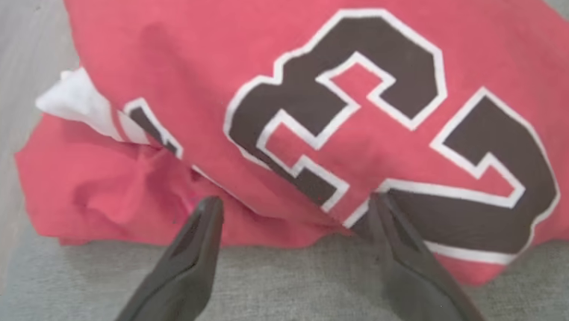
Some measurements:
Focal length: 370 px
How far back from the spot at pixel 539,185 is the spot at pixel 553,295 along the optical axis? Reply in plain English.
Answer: 1.0 inches, approximately.
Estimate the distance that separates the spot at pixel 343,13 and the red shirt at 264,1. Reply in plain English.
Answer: They're about 1.0 inches apart.
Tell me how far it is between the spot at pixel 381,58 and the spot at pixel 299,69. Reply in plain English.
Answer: Straight line: 1.0 inches.
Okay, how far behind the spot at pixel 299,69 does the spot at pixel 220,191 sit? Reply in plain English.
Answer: 1.0 inches.
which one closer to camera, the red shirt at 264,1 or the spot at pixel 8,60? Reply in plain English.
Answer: Should be the red shirt at 264,1.
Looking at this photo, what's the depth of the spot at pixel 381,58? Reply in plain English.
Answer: Estimated at 4.2 inches.
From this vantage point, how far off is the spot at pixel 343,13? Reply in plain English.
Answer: Looks like 4.5 inches.
